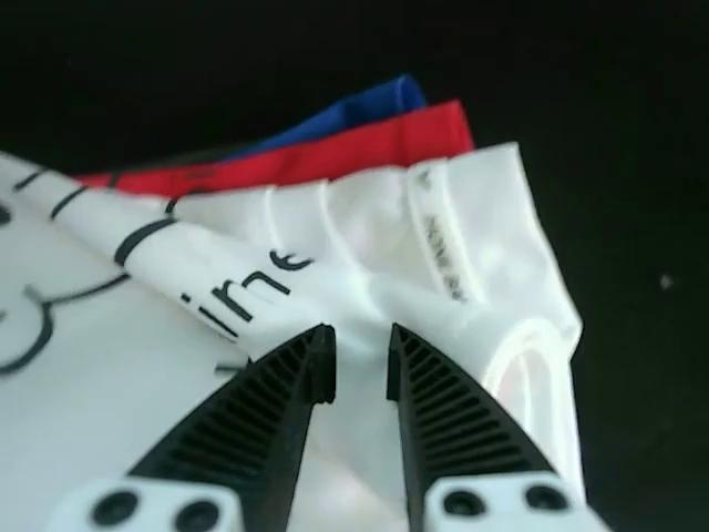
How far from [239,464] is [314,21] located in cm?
23.9

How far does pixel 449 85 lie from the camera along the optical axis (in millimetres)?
262

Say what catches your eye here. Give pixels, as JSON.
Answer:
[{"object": "white shirt", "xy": [466, 233]}]

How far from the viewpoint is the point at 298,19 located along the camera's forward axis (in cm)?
26.1

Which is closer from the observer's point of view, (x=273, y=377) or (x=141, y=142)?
(x=273, y=377)

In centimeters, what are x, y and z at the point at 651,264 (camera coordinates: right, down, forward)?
(14.2, -0.1, 24.9)

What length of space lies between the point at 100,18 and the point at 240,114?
0.283ft

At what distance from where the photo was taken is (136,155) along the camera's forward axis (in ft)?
0.764

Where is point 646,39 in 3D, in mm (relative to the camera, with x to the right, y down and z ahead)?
(161, -129, 285)

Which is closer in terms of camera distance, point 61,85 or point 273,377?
point 273,377

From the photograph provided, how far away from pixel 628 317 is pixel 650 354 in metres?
0.019

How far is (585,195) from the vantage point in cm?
25.4

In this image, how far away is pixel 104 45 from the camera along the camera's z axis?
24.5 cm

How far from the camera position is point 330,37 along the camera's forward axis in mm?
261

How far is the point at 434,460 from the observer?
3.40 inches

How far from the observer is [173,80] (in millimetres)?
245

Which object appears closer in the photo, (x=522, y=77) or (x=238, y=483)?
(x=238, y=483)

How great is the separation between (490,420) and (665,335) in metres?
0.189
